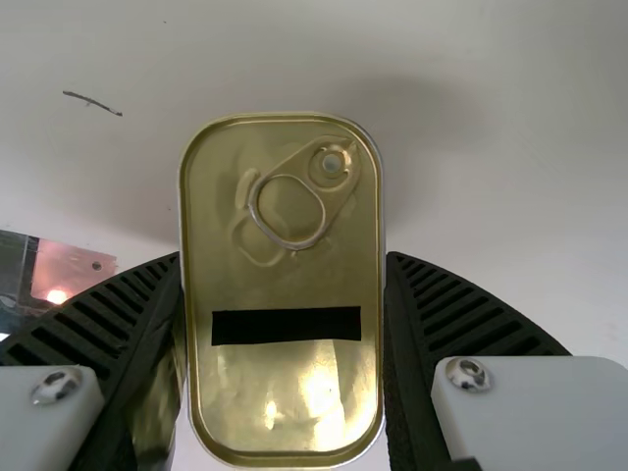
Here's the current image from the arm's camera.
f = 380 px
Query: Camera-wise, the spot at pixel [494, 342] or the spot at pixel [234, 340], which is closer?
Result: The spot at pixel [494, 342]
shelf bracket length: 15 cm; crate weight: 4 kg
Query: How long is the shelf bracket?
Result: 15 cm
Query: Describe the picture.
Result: A gripper with black ribbed fingers holds a gold, rounded rectangular tin with a pull ring and a black strip above a pale surface.
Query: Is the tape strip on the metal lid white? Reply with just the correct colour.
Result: Black
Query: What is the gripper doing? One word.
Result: Grasping
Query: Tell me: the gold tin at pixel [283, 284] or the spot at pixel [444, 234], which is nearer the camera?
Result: The gold tin at pixel [283, 284]
